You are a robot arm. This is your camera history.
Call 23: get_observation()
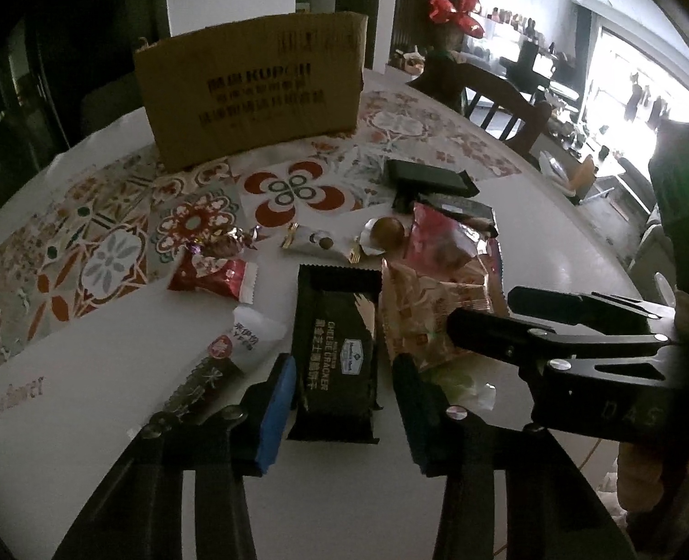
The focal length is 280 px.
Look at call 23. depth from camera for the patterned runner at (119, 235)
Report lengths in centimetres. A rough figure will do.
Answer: 20 cm
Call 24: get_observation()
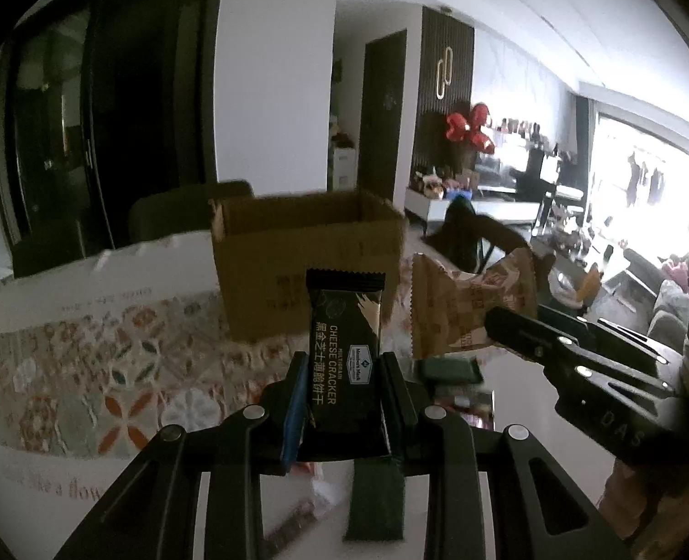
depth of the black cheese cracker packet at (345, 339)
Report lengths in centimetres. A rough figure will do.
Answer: 12 cm
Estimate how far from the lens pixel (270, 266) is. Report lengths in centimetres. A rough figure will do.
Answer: 30 cm
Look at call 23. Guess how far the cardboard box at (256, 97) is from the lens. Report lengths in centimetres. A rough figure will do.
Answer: 23 cm
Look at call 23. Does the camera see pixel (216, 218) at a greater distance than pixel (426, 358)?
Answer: yes
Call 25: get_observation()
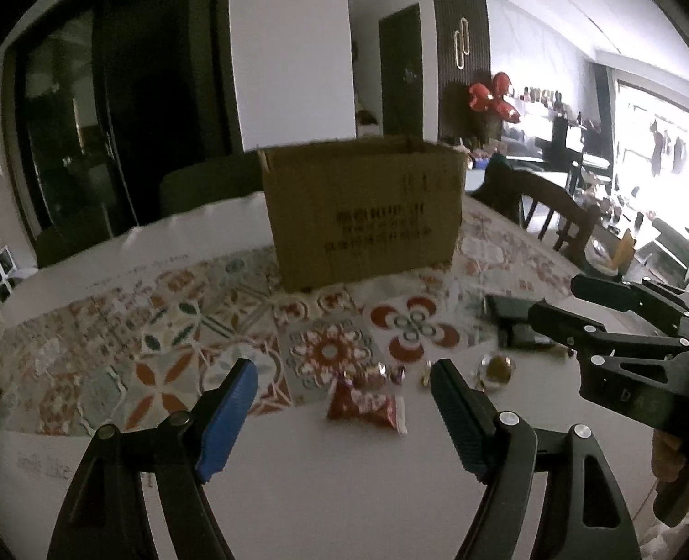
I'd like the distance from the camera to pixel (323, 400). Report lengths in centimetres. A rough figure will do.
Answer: 22 cm
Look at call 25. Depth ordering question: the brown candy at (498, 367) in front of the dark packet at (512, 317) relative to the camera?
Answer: yes
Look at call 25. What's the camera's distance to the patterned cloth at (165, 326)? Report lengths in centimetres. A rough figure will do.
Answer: 29 cm
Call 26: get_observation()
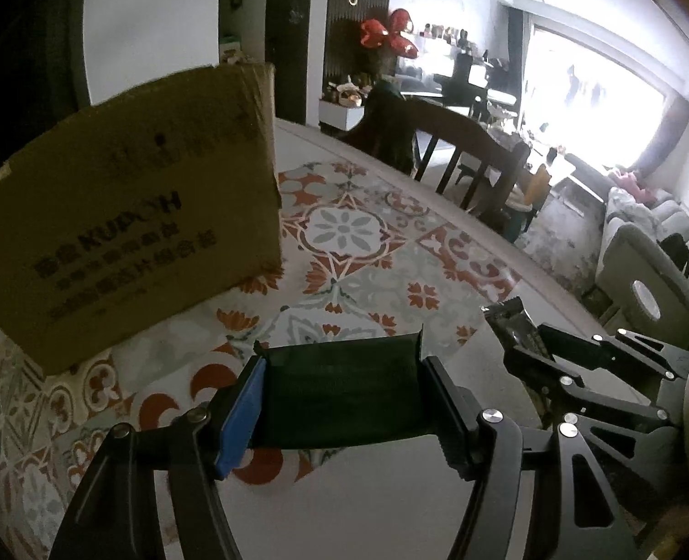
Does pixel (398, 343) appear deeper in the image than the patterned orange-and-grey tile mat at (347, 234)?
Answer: no
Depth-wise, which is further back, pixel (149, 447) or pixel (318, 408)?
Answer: pixel (318, 408)
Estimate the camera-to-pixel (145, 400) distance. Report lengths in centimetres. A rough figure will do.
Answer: 13 cm
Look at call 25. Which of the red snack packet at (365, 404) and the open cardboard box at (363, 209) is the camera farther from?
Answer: the open cardboard box
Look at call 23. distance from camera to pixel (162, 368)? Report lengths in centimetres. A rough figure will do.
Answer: 14 cm
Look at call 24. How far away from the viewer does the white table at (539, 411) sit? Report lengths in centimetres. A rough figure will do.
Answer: 26 cm
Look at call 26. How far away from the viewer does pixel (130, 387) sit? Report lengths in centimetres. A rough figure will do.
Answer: 14 cm
